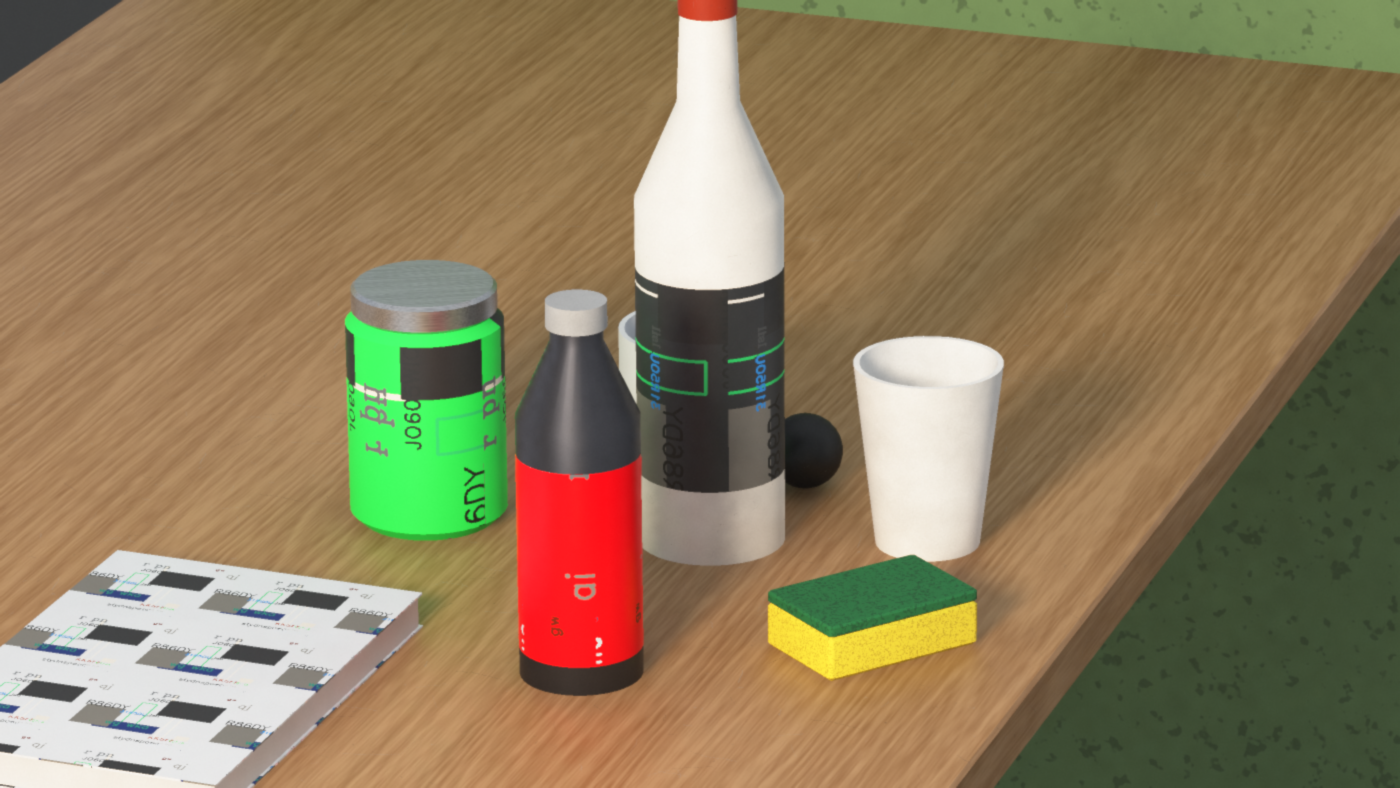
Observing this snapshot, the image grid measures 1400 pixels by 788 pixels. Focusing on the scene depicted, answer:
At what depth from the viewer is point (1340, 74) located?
4.041 metres

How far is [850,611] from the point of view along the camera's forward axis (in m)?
3.159

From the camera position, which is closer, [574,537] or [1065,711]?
[574,537]

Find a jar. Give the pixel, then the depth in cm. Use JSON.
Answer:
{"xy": [426, 400], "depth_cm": 329.4}

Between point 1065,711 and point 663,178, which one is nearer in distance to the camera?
point 663,178

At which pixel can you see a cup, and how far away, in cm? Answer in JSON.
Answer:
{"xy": [928, 441], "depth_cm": 326.4}

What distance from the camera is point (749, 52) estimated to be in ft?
13.425

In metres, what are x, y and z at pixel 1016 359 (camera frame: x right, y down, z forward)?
(0.175, -0.019, 3.570)

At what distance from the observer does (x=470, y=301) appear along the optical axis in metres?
3.290

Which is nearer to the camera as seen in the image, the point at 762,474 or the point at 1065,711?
the point at 762,474

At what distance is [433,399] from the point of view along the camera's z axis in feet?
10.806

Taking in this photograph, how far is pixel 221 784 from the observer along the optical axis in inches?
118.47

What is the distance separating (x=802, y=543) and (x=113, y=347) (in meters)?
0.483

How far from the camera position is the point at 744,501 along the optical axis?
328.5 cm

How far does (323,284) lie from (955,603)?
0.639 meters

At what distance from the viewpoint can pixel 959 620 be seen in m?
3.183

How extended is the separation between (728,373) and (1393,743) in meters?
1.068

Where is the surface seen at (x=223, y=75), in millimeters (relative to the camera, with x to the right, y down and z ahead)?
(-300, -201, 4056)

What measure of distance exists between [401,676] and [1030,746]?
3.913 ft
